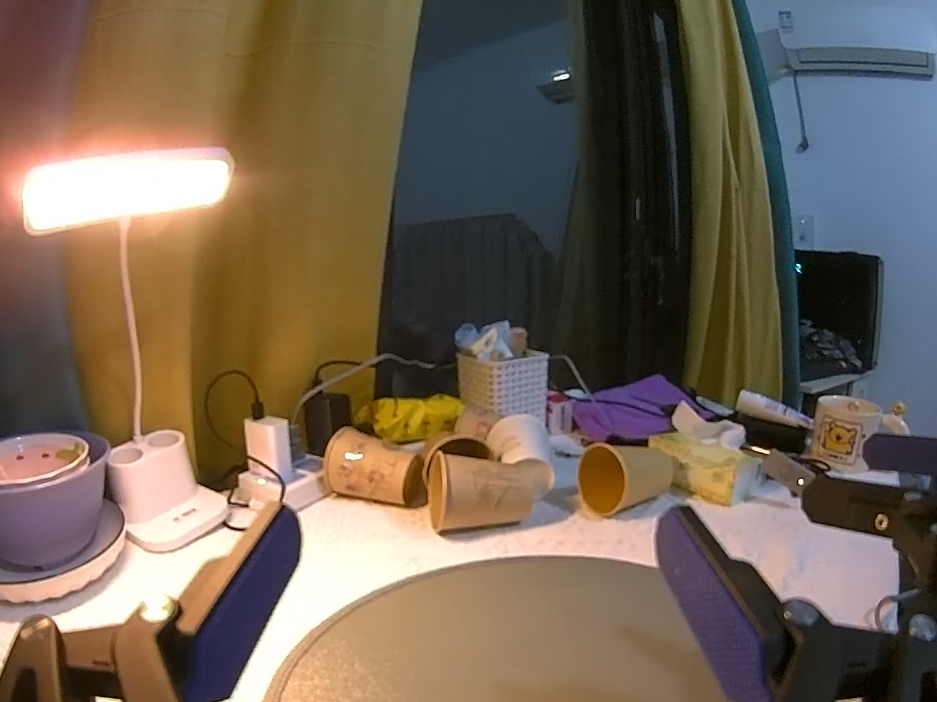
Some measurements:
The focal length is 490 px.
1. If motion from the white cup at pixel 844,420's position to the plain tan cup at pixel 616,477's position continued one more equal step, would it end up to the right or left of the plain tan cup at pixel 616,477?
left
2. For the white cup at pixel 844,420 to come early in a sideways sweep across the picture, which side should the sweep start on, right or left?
right
